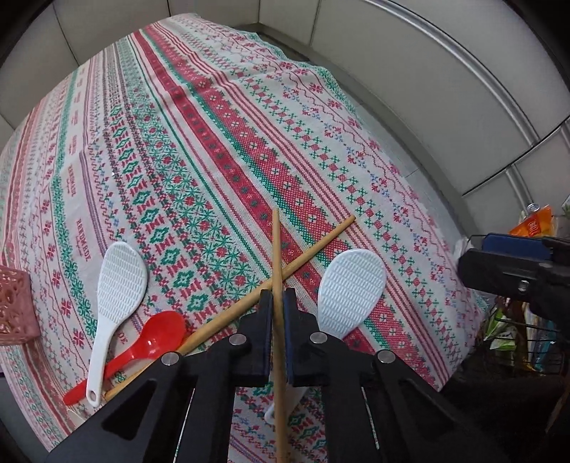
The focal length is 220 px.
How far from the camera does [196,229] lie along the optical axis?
0.14 m

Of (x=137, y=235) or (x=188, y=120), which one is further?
(x=188, y=120)

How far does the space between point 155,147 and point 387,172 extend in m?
0.20

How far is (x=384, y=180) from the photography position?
0.543 ft

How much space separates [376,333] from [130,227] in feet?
0.64

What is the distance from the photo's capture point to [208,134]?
0.527ft

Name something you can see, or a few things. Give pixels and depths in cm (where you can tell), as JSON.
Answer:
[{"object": "patterned tablecloth", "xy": [221, 150], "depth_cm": 15.6}, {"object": "wooden chopstick", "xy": [276, 249], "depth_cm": 13.7}, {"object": "pink perforated basket", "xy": [13, 306]}, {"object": "white rice paddle", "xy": [351, 285], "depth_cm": 14.0}, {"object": "red spoon", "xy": [157, 338], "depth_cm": 11.7}]

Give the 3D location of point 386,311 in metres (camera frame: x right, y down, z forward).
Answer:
(0.080, 0.052, 0.141)

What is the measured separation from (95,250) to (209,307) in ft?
0.35

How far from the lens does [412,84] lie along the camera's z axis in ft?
1.29

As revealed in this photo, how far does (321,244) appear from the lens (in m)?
0.15

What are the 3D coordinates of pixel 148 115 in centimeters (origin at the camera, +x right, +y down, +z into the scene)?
(-12.7, -12.2, 16.1)

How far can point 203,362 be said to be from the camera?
6.5cm

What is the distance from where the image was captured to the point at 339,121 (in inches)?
6.90

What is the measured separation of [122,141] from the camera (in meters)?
0.15

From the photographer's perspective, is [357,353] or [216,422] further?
[357,353]

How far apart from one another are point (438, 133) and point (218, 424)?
680 mm

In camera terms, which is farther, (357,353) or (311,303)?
(311,303)
